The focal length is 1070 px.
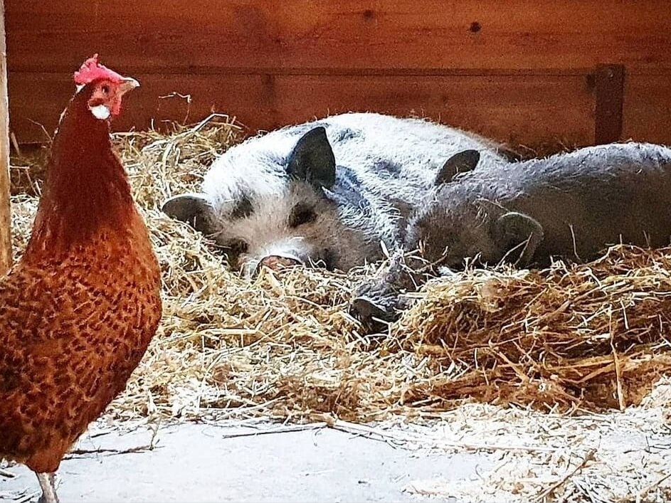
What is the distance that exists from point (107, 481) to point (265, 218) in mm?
1986

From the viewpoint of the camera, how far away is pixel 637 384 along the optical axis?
118 inches

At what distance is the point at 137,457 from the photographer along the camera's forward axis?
2550 millimetres

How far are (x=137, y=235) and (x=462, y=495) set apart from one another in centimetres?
89

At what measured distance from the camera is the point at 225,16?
512 centimetres

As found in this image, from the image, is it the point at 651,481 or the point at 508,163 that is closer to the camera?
the point at 651,481

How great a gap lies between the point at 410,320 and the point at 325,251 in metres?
0.91

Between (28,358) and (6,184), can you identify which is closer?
(28,358)

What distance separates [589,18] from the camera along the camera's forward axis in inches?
198

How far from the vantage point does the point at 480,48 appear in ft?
16.7

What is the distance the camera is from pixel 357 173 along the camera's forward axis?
4554mm

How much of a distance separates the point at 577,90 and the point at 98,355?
11.4ft

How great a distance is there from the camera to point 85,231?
2173mm

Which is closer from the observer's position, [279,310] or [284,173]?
[279,310]

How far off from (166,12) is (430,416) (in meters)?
2.98

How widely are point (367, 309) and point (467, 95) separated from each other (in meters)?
2.00

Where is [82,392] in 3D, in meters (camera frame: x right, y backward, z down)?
(-0.51, -2.17, 0.28)

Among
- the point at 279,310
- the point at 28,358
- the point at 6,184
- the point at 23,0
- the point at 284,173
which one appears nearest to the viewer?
the point at 28,358

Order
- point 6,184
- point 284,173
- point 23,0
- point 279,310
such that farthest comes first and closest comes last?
1. point 23,0
2. point 284,173
3. point 279,310
4. point 6,184

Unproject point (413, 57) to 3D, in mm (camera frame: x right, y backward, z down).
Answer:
(371, -5132, -926)

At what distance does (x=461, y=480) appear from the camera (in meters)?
2.40

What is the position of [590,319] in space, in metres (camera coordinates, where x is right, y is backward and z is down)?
(0.76, -3.22, 0.20)

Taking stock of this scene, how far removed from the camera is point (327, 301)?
12.4 feet
